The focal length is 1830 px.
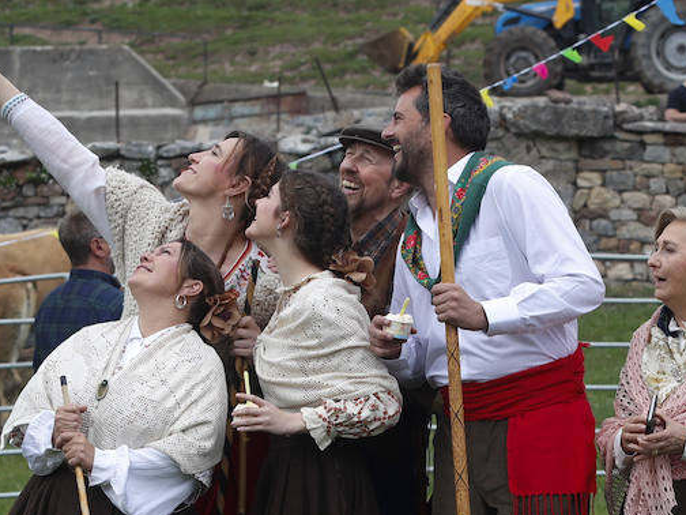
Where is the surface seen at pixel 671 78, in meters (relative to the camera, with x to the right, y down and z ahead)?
(3.85, -2.10, 21.35)

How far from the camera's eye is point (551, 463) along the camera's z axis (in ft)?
14.6

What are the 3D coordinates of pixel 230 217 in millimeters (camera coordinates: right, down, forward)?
(-297, -106, 4921)

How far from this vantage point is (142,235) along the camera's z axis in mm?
4950

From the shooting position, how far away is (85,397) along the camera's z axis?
4576mm

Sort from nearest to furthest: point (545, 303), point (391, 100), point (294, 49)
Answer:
1. point (545, 303)
2. point (391, 100)
3. point (294, 49)

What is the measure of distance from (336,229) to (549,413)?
0.71 meters

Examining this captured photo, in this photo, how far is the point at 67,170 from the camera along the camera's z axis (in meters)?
5.01

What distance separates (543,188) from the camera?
15.3 ft

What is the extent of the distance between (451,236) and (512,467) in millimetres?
587

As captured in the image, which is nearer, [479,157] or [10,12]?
[479,157]

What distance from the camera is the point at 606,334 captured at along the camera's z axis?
12336 millimetres

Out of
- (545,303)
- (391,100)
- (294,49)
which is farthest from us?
(294,49)

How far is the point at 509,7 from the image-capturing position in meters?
21.9

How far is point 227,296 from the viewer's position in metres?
4.64

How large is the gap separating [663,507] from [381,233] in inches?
45.8

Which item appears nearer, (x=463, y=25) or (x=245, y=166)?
(x=245, y=166)

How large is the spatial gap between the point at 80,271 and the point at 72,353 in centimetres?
274

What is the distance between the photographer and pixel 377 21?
96.2ft

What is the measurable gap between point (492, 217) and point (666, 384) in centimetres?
62

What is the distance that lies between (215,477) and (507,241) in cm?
97

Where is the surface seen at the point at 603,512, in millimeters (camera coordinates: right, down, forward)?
(1333, 1306, 9279)

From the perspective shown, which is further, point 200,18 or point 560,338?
point 200,18
